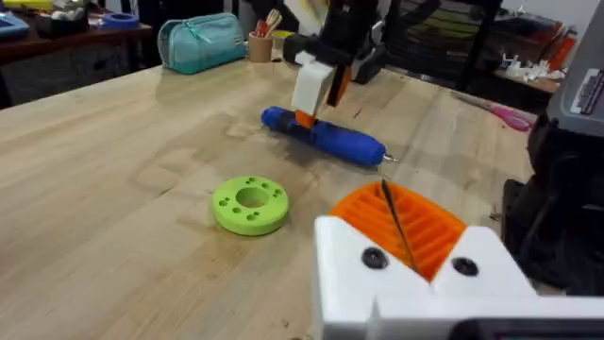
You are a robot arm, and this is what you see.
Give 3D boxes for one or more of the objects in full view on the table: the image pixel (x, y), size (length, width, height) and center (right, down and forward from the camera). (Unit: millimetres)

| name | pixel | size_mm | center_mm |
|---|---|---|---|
| green round disc | [252, 206] | [85, 80, 21] | [-61, 45, 405] |

